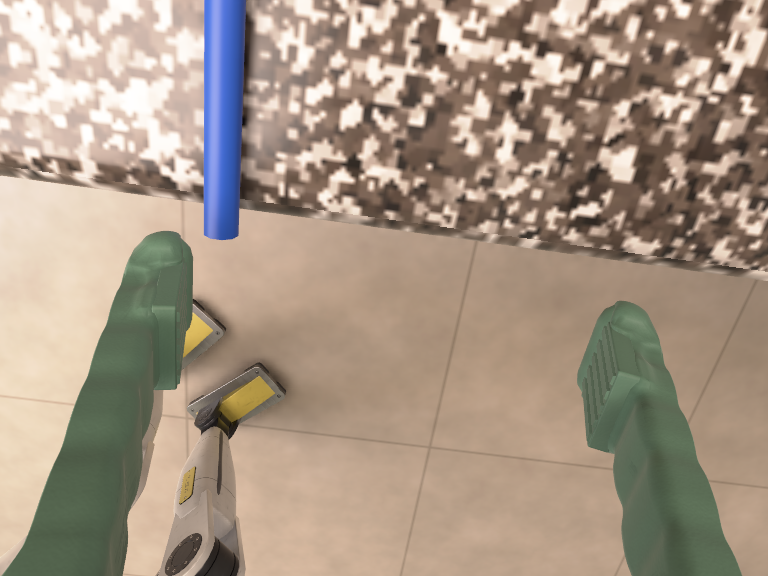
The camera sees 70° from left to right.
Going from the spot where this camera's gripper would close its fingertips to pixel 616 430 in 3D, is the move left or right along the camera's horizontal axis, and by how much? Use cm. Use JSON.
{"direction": "right", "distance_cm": 5.8}

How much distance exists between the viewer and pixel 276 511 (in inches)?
58.11

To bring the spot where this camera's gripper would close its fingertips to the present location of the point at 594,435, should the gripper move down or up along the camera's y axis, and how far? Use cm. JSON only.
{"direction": "down", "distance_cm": 3.2}

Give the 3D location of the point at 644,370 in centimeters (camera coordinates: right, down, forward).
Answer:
(6.7, 2.1, 14.2)

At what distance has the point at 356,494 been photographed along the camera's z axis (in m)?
1.44

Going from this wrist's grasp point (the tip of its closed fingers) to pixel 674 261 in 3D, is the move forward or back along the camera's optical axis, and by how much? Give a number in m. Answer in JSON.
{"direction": "forward", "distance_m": 0.027}

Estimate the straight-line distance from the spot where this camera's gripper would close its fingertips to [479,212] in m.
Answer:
0.05

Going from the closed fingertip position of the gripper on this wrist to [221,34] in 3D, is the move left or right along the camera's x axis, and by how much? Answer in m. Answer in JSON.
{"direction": "left", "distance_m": 0.050}

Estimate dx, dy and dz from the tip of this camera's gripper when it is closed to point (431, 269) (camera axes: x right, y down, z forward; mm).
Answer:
(97, -46, 986)

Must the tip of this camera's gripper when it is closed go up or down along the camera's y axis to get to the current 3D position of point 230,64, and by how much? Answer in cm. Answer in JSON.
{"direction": "up", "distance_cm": 7.4}

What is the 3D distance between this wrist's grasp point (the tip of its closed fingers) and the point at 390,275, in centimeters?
99.4

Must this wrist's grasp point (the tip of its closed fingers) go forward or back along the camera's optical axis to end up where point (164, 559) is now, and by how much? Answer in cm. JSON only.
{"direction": "forward", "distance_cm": 66.3}

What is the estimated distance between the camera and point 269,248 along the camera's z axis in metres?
1.15

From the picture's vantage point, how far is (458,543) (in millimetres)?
1517

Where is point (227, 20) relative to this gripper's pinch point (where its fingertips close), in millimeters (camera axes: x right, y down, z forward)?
(-48, -84, -19)

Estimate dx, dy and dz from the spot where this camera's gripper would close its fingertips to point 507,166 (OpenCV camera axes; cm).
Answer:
(3.8, -4.8, 0.9)

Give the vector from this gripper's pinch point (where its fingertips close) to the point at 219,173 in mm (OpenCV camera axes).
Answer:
(-56, -44, 0)

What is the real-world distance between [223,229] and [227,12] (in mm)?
66
